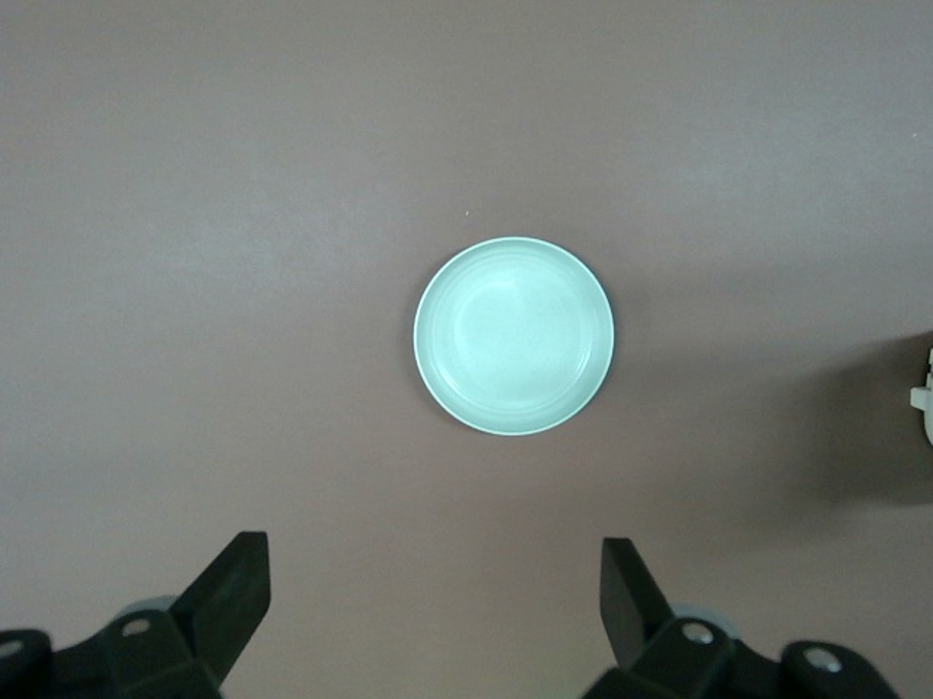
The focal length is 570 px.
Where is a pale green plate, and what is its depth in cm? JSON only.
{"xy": [513, 321], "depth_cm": 54.2}
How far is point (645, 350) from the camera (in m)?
0.543
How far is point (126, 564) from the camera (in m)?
0.589
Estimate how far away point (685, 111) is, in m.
0.508
